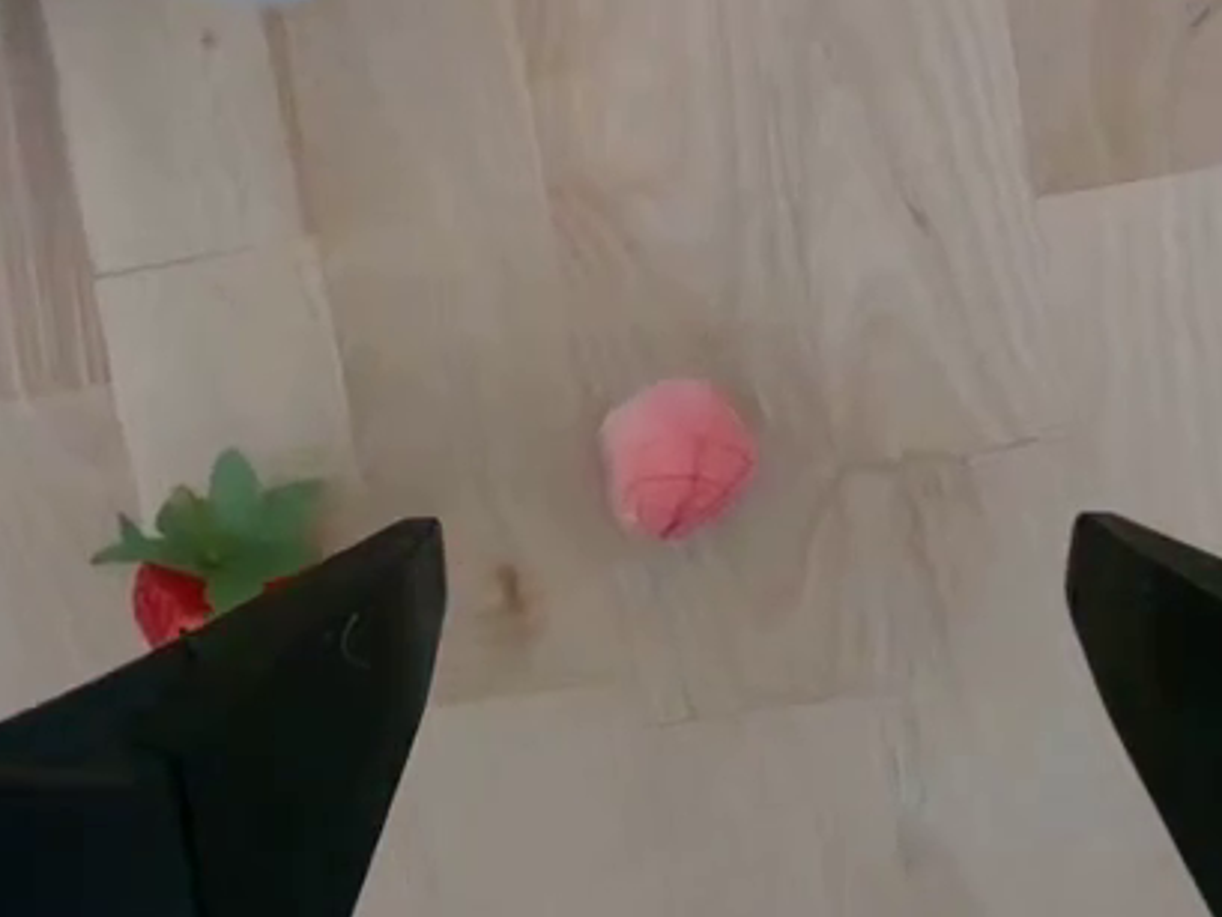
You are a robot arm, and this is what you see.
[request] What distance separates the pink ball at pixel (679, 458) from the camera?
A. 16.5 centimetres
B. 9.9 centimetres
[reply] A
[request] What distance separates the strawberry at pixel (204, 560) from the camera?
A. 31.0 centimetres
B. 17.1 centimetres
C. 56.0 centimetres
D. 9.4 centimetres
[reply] B
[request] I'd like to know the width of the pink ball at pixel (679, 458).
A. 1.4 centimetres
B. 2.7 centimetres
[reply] B
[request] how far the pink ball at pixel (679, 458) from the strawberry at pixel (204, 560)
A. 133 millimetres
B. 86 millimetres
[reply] B
